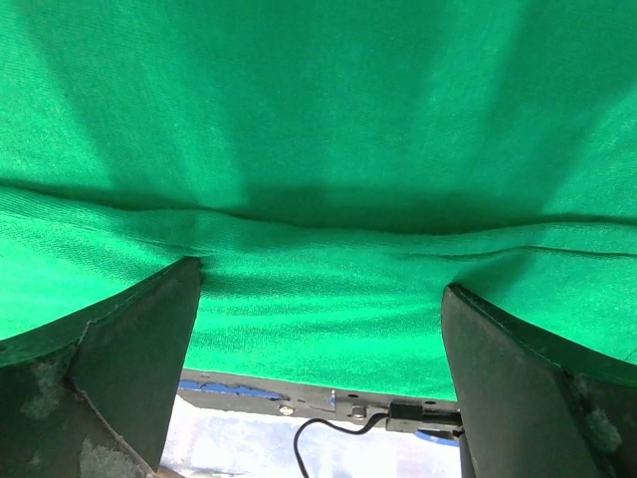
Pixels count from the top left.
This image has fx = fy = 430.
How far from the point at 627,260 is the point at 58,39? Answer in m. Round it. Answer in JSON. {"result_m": 0.15}
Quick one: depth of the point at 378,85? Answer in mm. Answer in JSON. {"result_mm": 86}
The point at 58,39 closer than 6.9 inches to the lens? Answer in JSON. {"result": true}
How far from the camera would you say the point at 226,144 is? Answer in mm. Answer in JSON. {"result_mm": 103}
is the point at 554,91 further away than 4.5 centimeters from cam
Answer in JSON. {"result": true}
